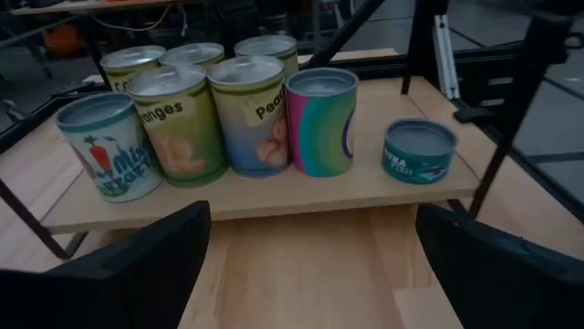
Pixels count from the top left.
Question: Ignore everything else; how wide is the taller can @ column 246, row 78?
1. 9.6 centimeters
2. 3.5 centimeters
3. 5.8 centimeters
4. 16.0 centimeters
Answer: 3

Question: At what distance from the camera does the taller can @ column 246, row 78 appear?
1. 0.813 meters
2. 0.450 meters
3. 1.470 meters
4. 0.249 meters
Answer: 4

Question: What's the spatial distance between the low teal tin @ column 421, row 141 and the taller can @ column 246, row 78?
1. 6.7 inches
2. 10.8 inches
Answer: 1

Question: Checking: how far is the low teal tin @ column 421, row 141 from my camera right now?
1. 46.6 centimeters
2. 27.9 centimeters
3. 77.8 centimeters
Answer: 2

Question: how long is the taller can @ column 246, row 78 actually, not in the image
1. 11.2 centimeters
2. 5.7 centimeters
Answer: 1

